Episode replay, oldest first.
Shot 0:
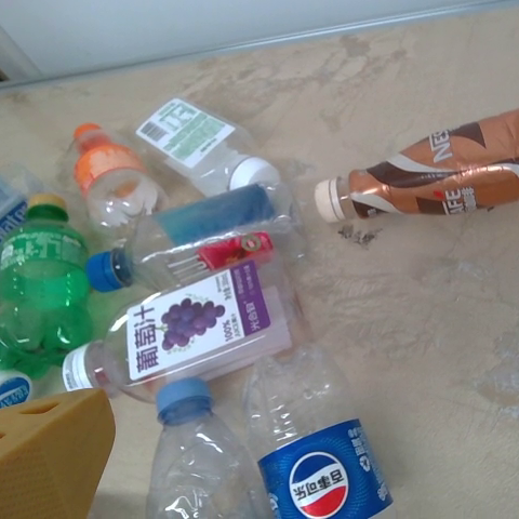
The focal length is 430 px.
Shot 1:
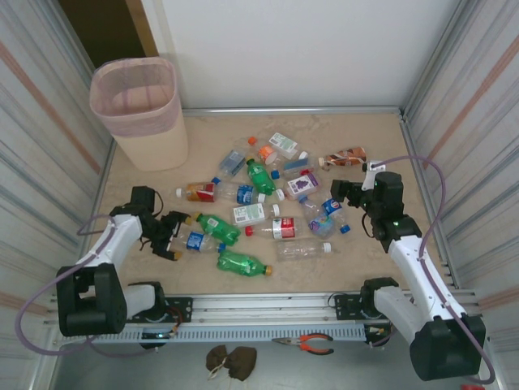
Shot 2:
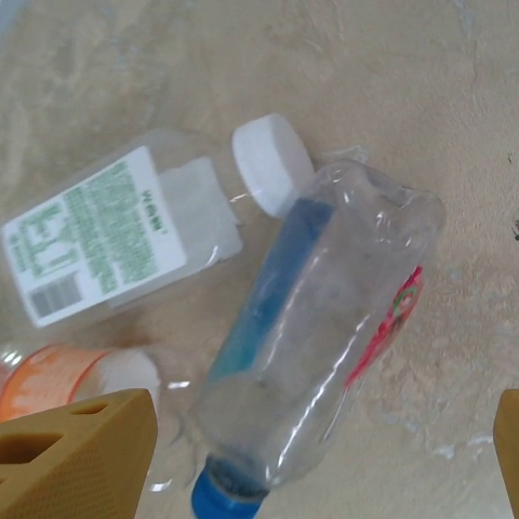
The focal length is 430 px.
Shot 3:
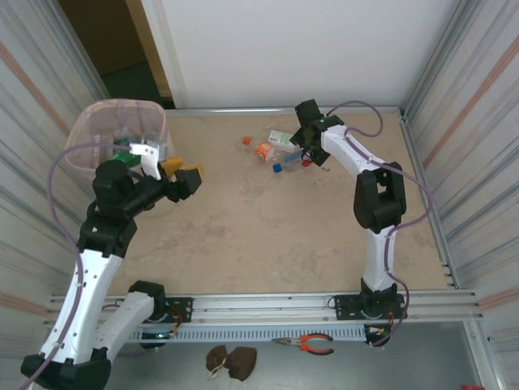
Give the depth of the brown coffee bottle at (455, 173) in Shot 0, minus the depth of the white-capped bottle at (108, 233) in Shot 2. 88 mm.
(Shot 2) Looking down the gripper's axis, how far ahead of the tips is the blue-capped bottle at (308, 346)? ~53 mm.
